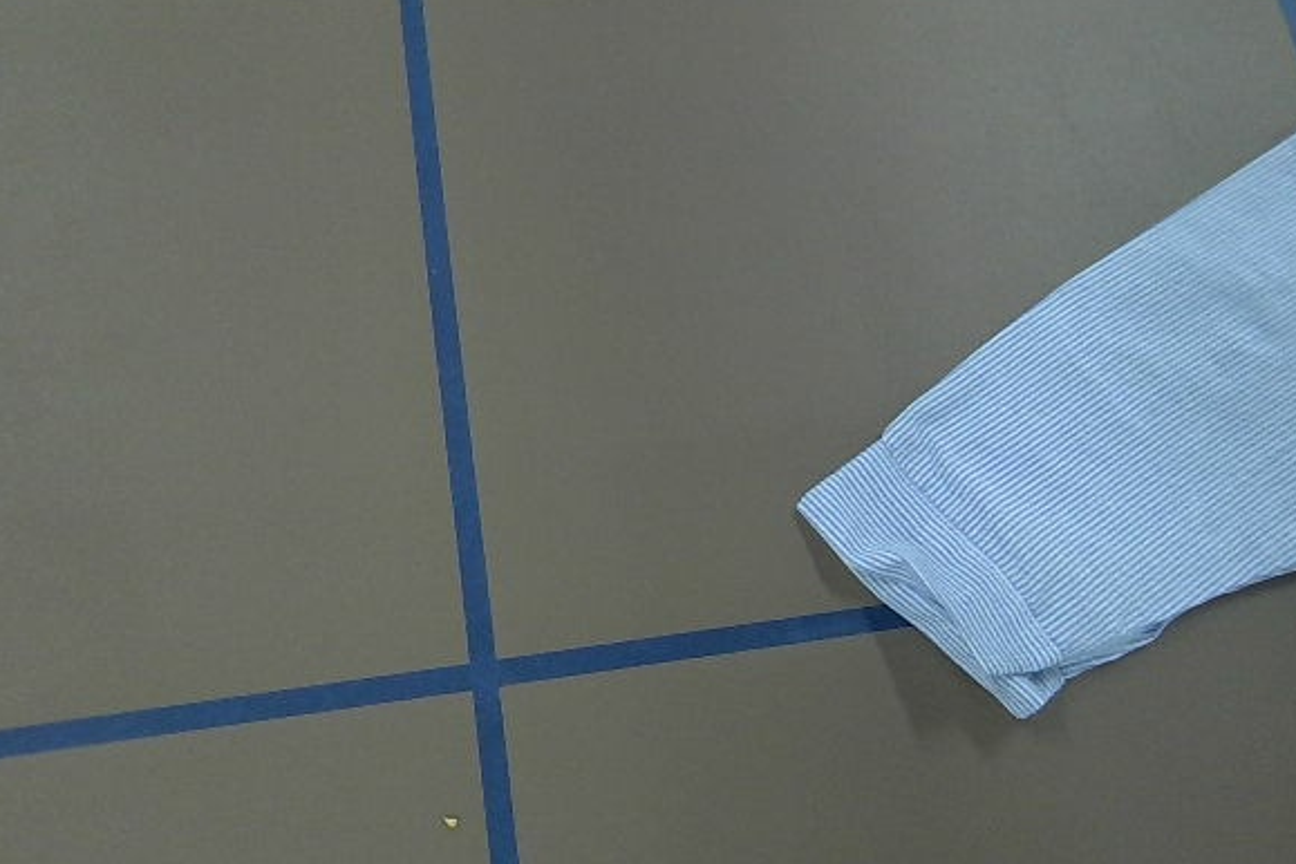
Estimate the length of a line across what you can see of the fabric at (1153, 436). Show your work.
Actual size: about 13.7 cm
Opposite edges: (1059, 290), (1249, 583)
Size in pixels = sqrt((1249 - 1059)^2 + (583 - 290)^2) = 349 px
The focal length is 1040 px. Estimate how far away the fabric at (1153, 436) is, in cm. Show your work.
Depth = focal length * actual size / size in pixels = 1040 * 13.7 / 349 = 40.8 cm
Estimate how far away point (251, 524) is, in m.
0.397
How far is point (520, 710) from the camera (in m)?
0.385
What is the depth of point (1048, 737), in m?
0.391
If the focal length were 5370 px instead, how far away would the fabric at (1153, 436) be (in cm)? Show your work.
Depth = focal length * actual size / size in pixels = 5370 * 13.7 / 349 = 210.8 cm
